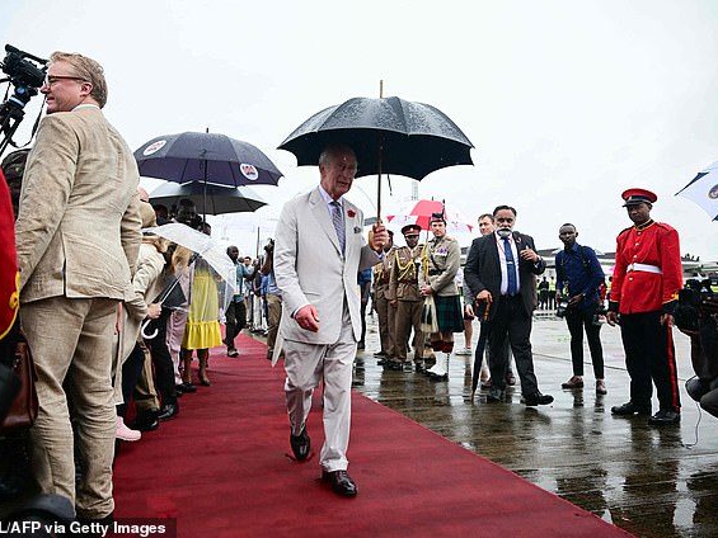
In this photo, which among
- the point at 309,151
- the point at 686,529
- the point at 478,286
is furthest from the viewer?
the point at 478,286

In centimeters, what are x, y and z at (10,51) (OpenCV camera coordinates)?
(-153, -96, 248)

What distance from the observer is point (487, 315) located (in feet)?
17.8

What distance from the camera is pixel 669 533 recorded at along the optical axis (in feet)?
8.52

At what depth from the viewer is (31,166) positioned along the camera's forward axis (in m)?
2.15

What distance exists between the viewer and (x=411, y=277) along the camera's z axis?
7.11 m

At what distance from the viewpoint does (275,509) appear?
273 centimetres

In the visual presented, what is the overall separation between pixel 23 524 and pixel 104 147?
1793 mm

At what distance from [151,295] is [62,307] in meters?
1.84

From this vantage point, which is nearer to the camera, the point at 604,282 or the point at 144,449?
the point at 144,449

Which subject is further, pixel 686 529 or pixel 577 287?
pixel 577 287

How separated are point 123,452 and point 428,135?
275 cm

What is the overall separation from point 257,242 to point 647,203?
8.86 metres

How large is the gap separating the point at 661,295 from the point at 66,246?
454 centimetres

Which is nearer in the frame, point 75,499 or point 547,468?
point 75,499

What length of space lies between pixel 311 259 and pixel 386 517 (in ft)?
4.54

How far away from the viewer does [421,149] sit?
422 centimetres

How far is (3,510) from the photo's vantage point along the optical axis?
2.64 m

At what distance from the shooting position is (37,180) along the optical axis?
2.10 m

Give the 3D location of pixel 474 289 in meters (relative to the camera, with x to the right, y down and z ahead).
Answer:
(1.11, 0.20, 5.51)

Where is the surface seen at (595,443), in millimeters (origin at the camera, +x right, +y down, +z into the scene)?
(1662, 1230, 4068)

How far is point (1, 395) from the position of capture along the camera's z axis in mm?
796

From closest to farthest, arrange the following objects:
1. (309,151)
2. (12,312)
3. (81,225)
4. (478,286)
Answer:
(12,312) < (81,225) < (309,151) < (478,286)
